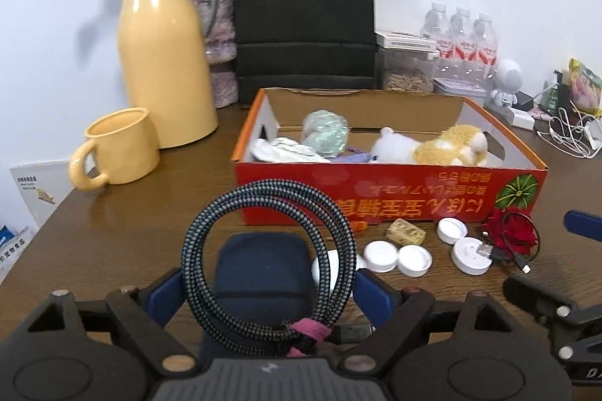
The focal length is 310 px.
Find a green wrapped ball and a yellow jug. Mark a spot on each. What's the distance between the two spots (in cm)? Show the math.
Green wrapped ball: pixel (323, 132), depth ≈ 37.3 cm
Yellow jug: pixel (166, 58), depth ≈ 38.4 cm
Difference across the image ≈ 24.1 cm
Depth difference = 38.4 − 37.3 = 1.1 cm
Straight-line distance = √(difference across the image² + depth difference²) = √(24.1² + 1.1²) = 24.1 cm
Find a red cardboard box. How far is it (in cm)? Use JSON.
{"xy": [390, 191], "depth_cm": 25.8}
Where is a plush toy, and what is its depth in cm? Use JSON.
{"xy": [435, 149], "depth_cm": 26.3}
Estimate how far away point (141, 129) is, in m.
0.37
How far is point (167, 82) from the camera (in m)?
0.40
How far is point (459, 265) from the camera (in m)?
0.23
